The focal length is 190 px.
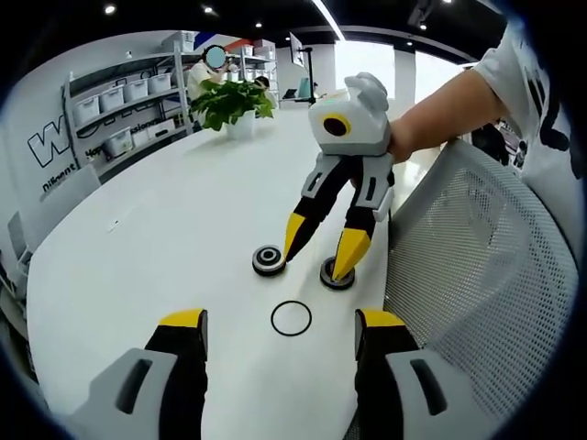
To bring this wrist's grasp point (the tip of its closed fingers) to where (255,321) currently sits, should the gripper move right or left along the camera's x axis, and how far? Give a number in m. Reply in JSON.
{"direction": "left", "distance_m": 0.041}

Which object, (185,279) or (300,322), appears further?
(185,279)

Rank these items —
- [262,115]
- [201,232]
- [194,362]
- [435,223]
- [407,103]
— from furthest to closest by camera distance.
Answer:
[407,103], [262,115], [201,232], [435,223], [194,362]

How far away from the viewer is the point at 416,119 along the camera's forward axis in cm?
20.0

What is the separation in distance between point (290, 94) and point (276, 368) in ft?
7.417

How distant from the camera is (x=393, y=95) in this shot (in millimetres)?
3758

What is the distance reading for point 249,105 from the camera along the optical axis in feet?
2.291

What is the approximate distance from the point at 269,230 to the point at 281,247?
0.043 meters

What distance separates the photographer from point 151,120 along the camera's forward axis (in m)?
1.992

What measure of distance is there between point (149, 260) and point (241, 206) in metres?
0.201

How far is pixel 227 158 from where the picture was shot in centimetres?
60.3

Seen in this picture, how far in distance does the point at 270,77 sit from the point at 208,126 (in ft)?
13.119

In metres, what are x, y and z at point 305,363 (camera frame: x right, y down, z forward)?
(0.016, 0.137, 0.152)

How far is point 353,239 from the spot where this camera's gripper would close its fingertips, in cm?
7.8

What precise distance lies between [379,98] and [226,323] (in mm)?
278

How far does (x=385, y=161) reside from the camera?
0.165 metres

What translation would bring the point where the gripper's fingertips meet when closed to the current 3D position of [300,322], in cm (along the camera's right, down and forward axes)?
(0.8, 4.8, 7.3)

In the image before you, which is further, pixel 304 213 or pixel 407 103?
pixel 407 103

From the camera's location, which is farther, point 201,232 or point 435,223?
point 201,232

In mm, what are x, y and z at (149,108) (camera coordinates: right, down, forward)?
(-1997, -1627, 1858)

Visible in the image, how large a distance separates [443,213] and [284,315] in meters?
0.246

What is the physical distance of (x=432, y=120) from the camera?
0.193 m

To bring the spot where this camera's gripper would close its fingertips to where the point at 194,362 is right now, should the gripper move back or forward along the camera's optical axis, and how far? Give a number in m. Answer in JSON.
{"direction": "back", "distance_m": 0.054}

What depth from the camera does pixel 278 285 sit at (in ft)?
0.747

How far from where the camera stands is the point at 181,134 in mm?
2350

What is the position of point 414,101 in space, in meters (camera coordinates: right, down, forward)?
(3.294, -3.209, 3.577)

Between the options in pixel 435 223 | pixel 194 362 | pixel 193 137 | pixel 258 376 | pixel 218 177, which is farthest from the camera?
pixel 193 137
